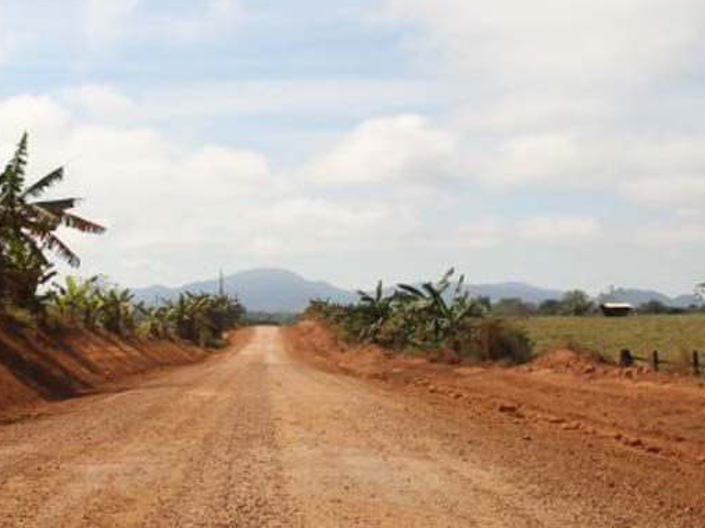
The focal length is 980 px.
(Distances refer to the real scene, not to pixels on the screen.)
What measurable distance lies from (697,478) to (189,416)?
27.2ft

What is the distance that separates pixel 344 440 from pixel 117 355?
1064 inches

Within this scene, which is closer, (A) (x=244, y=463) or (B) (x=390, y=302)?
(A) (x=244, y=463)

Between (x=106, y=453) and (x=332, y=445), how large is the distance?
279 cm

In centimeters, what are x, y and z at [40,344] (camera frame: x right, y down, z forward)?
(-984, 255, 3074)

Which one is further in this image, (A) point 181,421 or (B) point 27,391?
(B) point 27,391

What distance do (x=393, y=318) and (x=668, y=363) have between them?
18.7 metres

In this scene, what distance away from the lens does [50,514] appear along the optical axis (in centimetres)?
791

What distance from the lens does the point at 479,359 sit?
3404 centimetres

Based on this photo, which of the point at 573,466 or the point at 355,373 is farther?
the point at 355,373

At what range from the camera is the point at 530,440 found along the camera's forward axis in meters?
14.2

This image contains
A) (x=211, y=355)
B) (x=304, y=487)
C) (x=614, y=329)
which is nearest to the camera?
(x=304, y=487)

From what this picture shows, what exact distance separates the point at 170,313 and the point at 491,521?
6441cm

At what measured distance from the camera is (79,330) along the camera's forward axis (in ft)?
125

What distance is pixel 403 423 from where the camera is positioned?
15.5 metres

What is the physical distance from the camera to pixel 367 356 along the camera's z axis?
41.6 metres

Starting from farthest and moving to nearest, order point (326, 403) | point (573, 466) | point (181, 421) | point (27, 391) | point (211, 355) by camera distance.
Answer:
point (211, 355), point (27, 391), point (326, 403), point (181, 421), point (573, 466)

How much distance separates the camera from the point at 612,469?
37.2ft

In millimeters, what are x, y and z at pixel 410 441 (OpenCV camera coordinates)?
(765, 2375, 13113)

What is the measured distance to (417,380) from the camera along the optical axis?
2972cm

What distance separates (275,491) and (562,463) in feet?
13.3

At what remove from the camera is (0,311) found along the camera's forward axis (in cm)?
2968

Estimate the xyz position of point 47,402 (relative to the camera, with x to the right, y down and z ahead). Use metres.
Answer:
(-6.87, 3.13, 21.93)
